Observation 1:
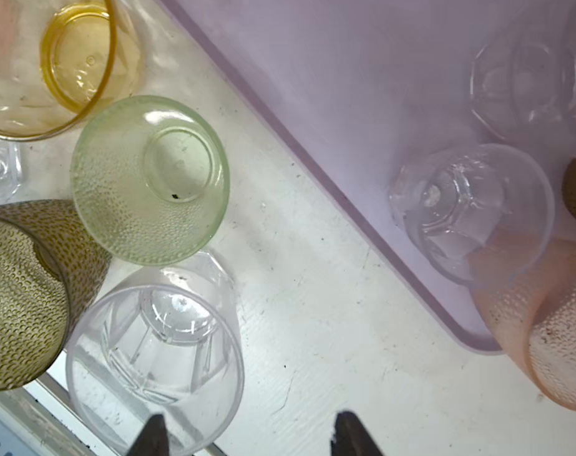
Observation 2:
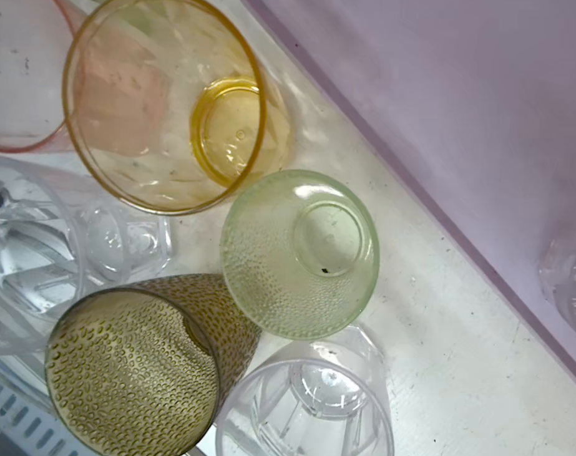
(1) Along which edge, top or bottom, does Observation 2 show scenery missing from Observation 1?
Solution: Top.
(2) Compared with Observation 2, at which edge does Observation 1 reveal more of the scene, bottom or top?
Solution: Bottom.
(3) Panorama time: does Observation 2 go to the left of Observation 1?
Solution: Yes.
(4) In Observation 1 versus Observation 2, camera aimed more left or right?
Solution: Right.
